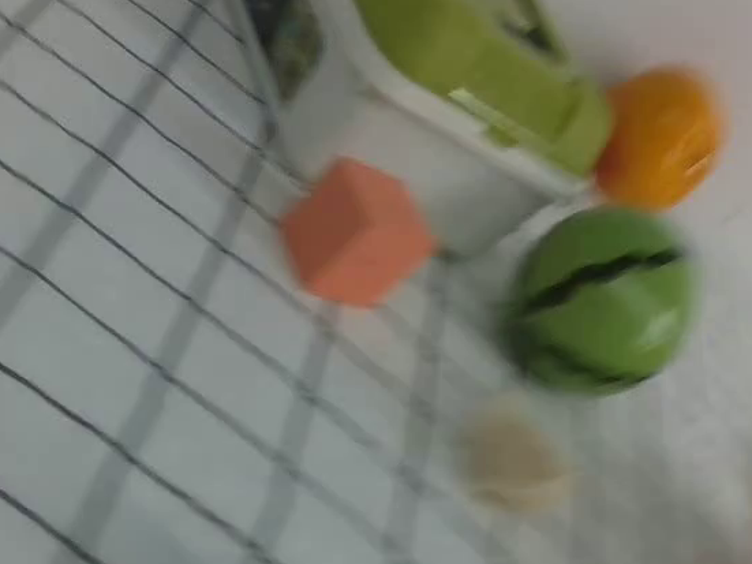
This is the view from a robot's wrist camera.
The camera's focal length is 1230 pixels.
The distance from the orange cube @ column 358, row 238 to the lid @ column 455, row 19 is 8.7cm.
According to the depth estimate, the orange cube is 40.1cm from the camera.
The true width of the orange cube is 5.0cm.
